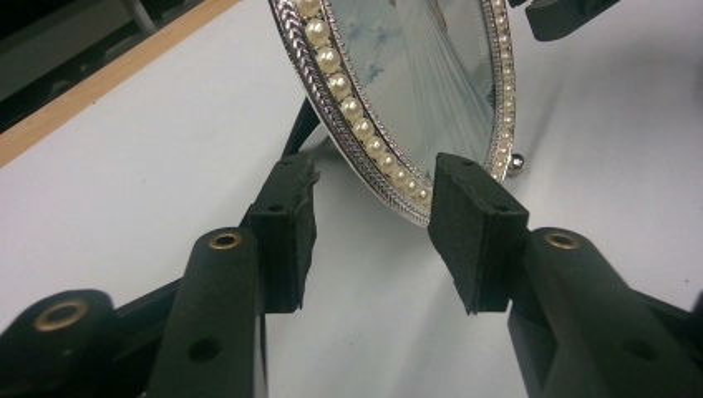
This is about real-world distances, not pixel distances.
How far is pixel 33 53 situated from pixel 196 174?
1.71 metres

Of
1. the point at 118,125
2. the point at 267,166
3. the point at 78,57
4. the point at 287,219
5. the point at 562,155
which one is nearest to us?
the point at 287,219

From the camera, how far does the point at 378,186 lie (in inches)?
4.54

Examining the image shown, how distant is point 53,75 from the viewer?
4.811 feet

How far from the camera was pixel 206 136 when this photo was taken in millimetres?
267

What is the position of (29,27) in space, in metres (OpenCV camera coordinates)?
(-1.317, -0.702, 1.462)

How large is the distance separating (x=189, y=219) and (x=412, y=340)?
0.15m

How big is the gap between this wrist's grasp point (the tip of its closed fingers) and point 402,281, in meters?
0.08

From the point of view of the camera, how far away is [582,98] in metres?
0.23

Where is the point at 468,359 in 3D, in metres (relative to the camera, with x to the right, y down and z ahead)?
(0.048, 0.065, 0.147)

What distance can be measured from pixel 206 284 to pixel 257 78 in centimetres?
27.6

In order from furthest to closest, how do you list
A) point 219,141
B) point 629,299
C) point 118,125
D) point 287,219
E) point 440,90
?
point 118,125
point 219,141
point 440,90
point 287,219
point 629,299

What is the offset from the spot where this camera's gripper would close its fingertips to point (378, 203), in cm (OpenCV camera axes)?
(1.1, 0.7, 9.7)

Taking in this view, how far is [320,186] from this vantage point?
0.22 metres

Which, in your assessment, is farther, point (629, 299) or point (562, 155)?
point (562, 155)

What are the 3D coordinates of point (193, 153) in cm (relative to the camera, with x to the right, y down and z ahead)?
(-11.4, -3.3, 25.7)

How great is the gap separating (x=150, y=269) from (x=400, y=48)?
0.570ft

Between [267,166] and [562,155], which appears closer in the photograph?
[562,155]

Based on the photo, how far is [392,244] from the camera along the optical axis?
186 mm

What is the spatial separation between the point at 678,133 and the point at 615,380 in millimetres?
229

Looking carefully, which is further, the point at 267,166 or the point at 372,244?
the point at 267,166

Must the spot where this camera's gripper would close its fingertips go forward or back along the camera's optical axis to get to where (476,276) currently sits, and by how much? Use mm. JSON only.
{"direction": "back", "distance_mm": 31}

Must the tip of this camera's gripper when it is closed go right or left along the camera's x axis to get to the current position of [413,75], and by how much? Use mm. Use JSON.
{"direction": "right", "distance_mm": 19}

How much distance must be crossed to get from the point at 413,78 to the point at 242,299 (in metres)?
0.11

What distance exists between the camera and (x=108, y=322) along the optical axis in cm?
6.3

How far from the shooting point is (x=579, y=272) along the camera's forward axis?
2.47 inches

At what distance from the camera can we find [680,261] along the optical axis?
15.9 centimetres
